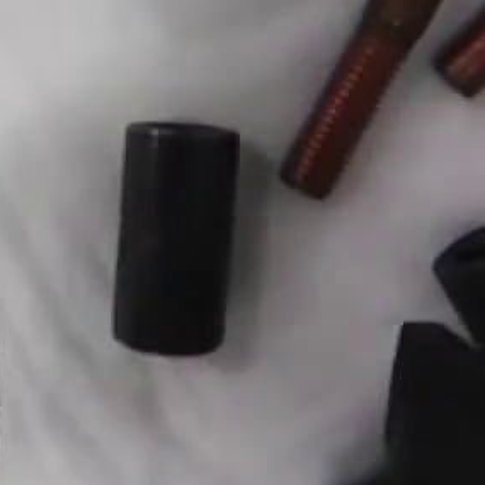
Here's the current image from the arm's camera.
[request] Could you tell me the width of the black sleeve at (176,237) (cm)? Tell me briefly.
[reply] Edge to edge, the black sleeve at (176,237) spans 1.8 cm.
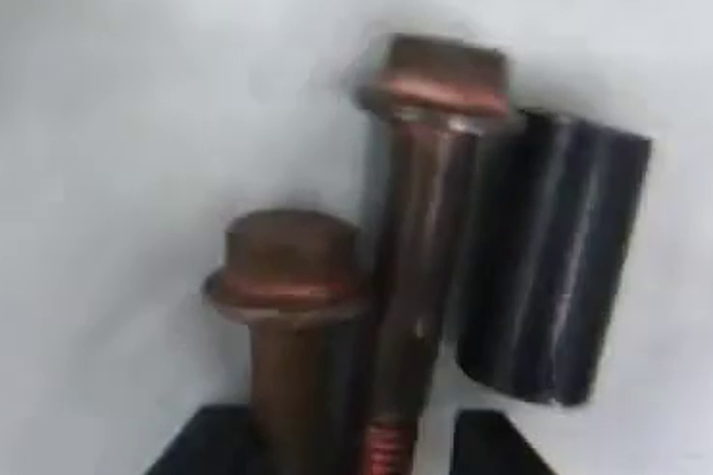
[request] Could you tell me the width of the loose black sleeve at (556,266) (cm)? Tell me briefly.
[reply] Edge to edge, the loose black sleeve at (556,266) spans 1.6 cm.
